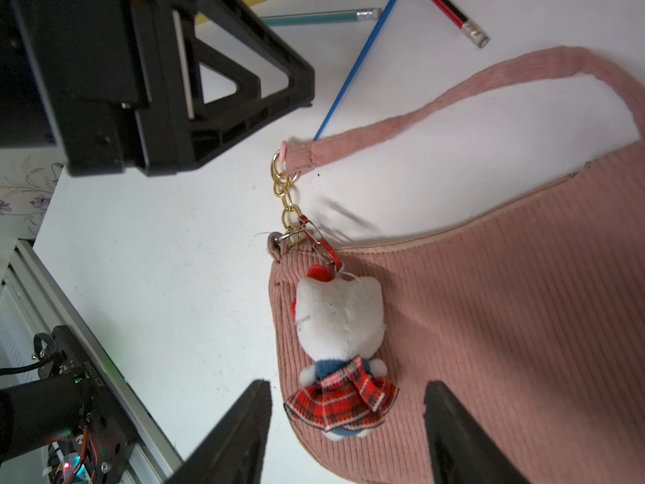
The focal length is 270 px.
to reach the ribbed pink strap at (413,117) the gripper should move how much each direction in its frame
(Unit: inches)
right by 2.0 inches, then up by 2.9 inches, then forward by 6.1 inches
Work out how far the gripper fingertips are from the red metal clasp at (320,243). (Unit: inches)
4.6 inches
From the tips of the fingers, how far forward along the approach axis is the dusty-pink ribbed half-moon bag at (538,314) in inches?
2.1 inches
So is the dusty-pink ribbed half-moon bag at (538,314) left of the fingers, or right of them?
right
how far do I still have to push forward to be even with the small white cat-faced plush decoration at (342,318)
(Unit: inches)
2.3 inches
